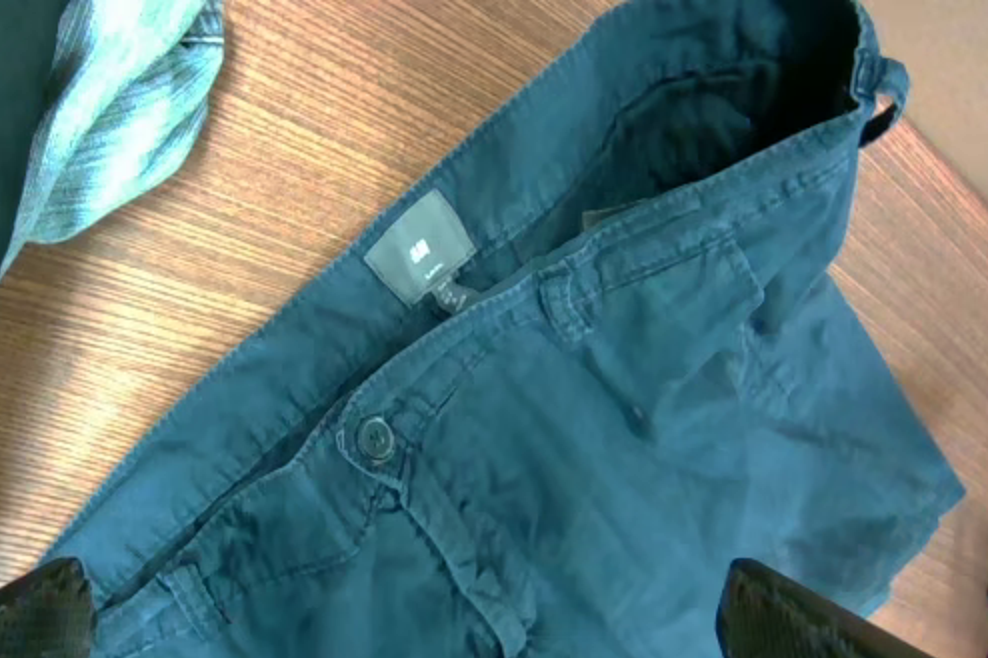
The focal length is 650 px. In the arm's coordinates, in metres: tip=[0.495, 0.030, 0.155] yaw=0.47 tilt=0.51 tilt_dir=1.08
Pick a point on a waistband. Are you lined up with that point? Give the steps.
Waistband: pixel (225, 431)
Spot straight below the gripper: (227, 383)
Error right in the picture ~ -0.002 m
Error up in the picture ~ -0.018 m
Picture right, in the arm's axes = (cos(yaw), sin(yaw)) = (cos(0.47), sin(0.47)) = (0.892, 0.453)
Picture up, in the arm's axes = (-sin(yaw), cos(yaw)) = (-0.453, 0.892)
Move = error right * picture right + error up * picture up = -0.002 * (0.892, 0.453) + (-0.018) * (-0.453, 0.892) = (0.006, -0.017) m
New position = tip + move = (0.495, 0.030) + (0.006, -0.017) = (0.501, 0.013) m
Distance to move = sqrt(0.006**2 + (-0.017)**2) = 0.018 m
Lined up (within 0.02 m)? 0.018 < 0.02, so yes
